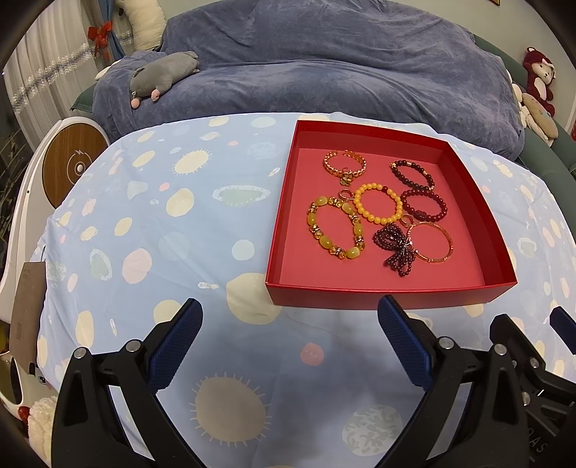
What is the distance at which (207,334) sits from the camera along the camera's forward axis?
17.0 centimetres

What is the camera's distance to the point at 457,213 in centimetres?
23.3

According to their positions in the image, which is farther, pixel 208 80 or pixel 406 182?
pixel 208 80

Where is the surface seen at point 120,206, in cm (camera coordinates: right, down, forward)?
(-26.5, -4.4, 27.4)

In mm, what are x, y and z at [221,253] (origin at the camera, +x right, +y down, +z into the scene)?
(-68, 20, 218)

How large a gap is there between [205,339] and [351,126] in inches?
12.23

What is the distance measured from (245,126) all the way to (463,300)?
1.386 ft

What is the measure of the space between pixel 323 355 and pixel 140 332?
175 mm

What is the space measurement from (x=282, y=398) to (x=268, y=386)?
15 mm

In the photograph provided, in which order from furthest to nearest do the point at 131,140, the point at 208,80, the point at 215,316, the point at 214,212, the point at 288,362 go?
the point at 208,80, the point at 131,140, the point at 214,212, the point at 215,316, the point at 288,362

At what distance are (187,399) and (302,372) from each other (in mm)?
103

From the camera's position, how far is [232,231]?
0.765 feet

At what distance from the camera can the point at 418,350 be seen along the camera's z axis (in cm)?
6.1

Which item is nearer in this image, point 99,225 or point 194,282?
point 194,282

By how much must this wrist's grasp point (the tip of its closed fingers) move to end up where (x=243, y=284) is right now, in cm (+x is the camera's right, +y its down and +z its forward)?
(-4.2, 1.1, 6.7)

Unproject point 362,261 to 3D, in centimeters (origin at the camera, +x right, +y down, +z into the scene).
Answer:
(7.1, 2.6, 20.4)

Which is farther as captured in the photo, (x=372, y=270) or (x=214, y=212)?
(x=214, y=212)

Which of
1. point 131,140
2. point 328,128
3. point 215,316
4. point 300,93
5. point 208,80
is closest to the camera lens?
point 215,316

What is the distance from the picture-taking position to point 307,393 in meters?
0.140

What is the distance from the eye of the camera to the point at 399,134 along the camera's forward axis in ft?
0.888

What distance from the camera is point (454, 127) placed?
2.121ft

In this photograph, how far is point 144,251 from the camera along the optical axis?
0.729ft

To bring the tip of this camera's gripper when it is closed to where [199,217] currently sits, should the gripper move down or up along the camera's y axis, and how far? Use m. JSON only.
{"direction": "up", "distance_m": 0.054}

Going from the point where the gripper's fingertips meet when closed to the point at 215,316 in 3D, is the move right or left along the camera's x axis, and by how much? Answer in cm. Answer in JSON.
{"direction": "left", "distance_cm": 6.4}

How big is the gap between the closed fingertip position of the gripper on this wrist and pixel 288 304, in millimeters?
53

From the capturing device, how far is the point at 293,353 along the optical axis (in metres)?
0.160

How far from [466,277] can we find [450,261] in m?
0.028
